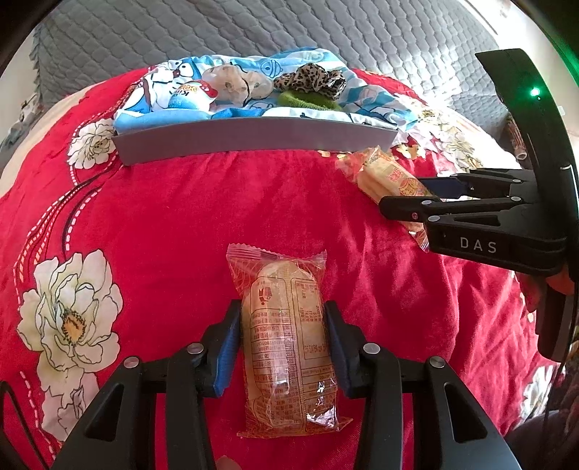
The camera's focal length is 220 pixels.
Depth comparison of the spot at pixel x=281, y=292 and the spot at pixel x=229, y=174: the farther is the spot at pixel x=229, y=174.
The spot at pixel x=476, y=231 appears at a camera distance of 7 centimetres.
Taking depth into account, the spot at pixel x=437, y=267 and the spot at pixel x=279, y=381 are 15 centimetres apart.
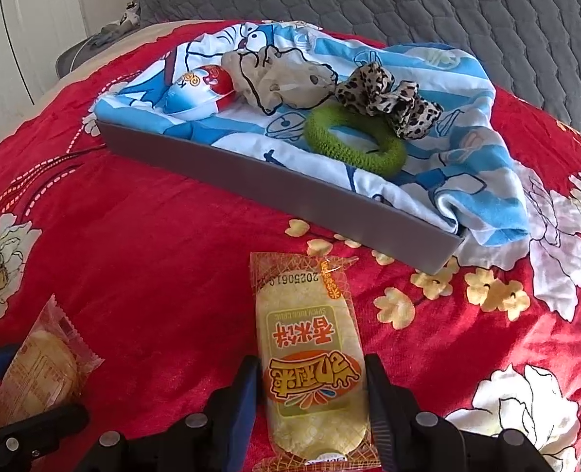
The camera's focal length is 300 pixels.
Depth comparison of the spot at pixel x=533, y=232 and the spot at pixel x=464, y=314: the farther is the spot at pixel x=533, y=232.
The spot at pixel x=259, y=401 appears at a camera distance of 10 centimetres.
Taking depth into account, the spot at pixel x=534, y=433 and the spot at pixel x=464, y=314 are 8 centimetres apart.
